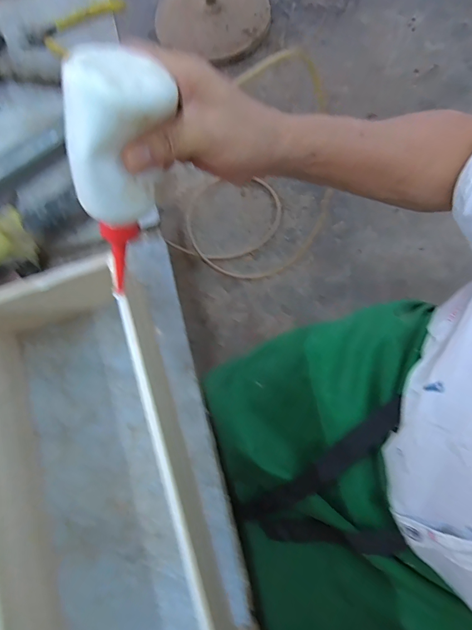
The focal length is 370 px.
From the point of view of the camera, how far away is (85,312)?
16.35 inches

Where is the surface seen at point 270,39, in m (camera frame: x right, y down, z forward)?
(0.122, -0.989, 1.355)

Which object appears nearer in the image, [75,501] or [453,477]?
[453,477]

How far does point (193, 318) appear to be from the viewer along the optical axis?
1088mm

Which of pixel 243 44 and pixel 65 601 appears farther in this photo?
pixel 243 44

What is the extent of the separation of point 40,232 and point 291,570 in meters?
0.483

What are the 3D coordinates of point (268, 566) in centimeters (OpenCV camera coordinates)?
(3.9, 30.8, 45.3)

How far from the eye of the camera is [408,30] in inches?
53.05

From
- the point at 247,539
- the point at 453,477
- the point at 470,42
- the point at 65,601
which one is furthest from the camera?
the point at 470,42

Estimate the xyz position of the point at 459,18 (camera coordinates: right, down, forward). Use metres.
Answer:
(0.767, -1.020, 1.333)

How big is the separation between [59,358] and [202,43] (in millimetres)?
1336

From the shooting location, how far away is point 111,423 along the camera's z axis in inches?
15.31

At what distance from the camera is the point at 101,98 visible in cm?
19.2

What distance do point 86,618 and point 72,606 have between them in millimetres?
17

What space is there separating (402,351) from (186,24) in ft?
4.787

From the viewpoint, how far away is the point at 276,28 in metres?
1.386

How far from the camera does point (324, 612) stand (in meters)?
0.400

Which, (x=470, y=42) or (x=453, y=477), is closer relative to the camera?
(x=453, y=477)

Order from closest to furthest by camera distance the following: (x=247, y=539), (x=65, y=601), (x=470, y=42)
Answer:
(x=65, y=601), (x=247, y=539), (x=470, y=42)

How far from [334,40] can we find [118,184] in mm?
1459

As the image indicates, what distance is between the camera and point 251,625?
0.348m

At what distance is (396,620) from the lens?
14.81 inches

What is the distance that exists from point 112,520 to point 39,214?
33.6 centimetres
